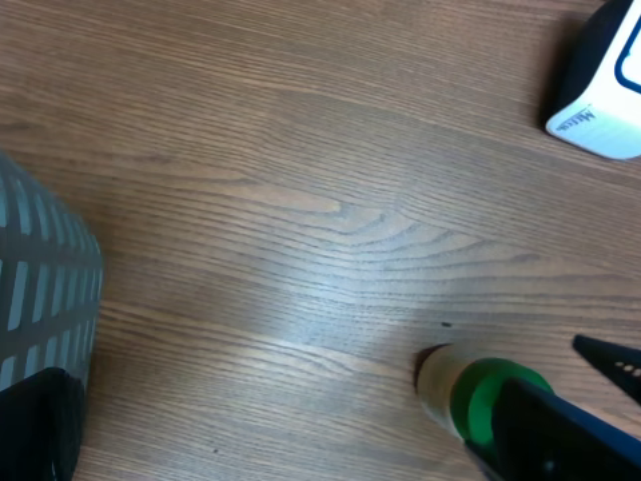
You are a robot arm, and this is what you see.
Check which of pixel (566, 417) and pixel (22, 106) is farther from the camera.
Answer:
pixel (22, 106)
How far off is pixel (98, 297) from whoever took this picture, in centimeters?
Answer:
approximately 32.3 centimeters
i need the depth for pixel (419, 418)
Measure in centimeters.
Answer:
approximately 36.9 centimeters
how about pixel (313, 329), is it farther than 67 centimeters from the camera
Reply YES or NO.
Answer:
NO
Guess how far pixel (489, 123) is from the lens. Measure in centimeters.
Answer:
approximately 40.5 centimeters
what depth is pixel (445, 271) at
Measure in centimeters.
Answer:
approximately 38.4 centimeters
